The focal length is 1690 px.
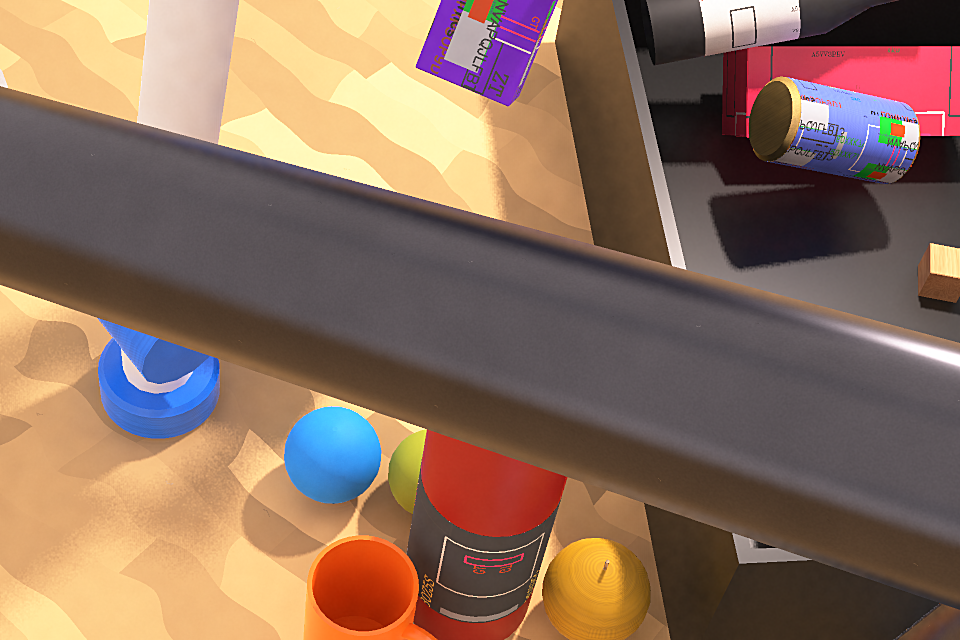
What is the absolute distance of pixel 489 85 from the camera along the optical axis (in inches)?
43.39

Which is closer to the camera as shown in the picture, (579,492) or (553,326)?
(553,326)

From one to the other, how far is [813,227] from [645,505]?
12.24 inches

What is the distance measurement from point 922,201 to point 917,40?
18.5cm

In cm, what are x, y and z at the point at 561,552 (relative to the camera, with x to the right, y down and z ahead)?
(5.4, 15.4, 111.8)

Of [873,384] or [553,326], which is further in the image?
[553,326]

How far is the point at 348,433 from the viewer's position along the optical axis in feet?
3.72

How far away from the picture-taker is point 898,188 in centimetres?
141.0

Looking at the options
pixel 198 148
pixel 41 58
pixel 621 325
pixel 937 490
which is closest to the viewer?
pixel 937 490

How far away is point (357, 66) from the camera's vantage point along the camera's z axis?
1427 mm

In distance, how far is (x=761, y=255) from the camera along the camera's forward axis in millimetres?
1350

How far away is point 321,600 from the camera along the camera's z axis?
108.0 cm

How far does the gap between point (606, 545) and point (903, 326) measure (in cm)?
35.8

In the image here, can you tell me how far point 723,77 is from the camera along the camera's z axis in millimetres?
1414

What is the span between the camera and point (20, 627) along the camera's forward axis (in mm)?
1096

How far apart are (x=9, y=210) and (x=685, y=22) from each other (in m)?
0.82

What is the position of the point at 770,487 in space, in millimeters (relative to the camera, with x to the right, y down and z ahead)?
(80, 46, 463)
